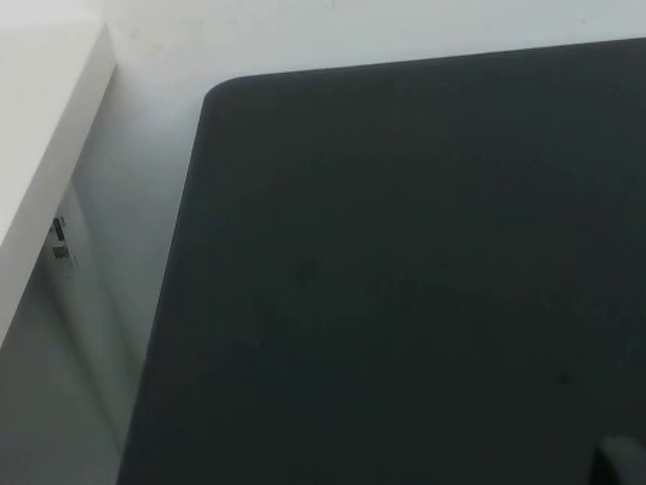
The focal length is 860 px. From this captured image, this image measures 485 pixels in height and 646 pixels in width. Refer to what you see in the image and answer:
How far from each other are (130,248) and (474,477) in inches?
19.21

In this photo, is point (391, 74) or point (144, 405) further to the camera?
point (391, 74)

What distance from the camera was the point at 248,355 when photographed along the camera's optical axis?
0.431 meters

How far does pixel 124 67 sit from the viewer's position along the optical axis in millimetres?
679

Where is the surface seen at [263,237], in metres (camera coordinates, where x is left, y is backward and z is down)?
(0.035, -0.511, -0.003)

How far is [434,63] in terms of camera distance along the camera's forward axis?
0.672m

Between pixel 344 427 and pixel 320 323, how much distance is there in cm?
7.2

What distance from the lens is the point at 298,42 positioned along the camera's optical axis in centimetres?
66.9

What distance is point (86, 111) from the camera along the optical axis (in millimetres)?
609

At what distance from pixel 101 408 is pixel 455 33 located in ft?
1.401

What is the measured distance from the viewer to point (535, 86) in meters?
0.628

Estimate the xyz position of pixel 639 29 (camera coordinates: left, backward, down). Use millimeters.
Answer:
(-240, -671, -162)

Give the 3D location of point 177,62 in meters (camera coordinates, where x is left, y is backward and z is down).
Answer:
(0.112, -0.677, -0.139)

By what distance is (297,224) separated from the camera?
0.518 metres

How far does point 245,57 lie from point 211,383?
33.2cm

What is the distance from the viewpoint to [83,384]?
2.400ft

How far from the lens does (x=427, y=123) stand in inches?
23.65

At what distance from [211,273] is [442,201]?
14.6 centimetres

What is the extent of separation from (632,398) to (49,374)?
0.488 meters

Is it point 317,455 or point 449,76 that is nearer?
point 317,455
